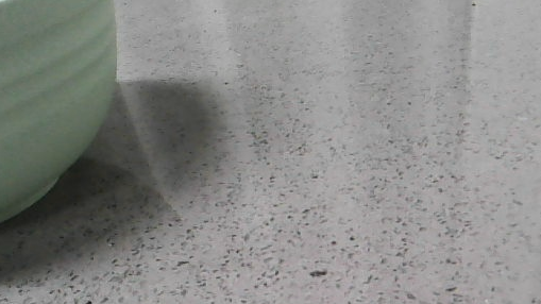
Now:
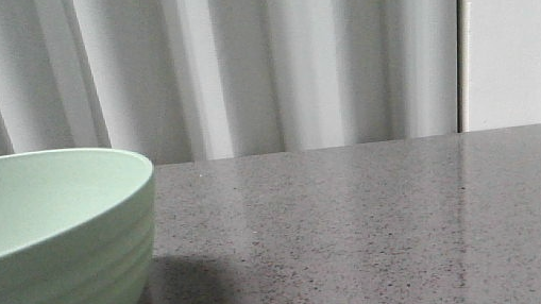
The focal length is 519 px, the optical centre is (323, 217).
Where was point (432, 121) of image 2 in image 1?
out of view
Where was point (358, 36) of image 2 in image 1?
out of view
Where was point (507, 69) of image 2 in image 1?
out of view
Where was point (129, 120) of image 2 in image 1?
out of view
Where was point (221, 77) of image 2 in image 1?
out of view
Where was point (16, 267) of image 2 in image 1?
out of view
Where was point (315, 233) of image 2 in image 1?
[306, 54]
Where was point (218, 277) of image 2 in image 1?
[199, 100]
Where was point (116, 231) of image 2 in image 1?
[62, 13]
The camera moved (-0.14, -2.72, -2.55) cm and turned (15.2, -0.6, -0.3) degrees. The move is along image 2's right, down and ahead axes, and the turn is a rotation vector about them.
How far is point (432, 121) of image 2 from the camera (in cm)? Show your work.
In image 1: out of view, so can't triangulate
Depth by eye ≈ 66.8 cm
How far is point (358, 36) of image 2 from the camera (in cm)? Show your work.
In image 1: out of view, so can't triangulate
Depth by eye ≈ 63.4 cm
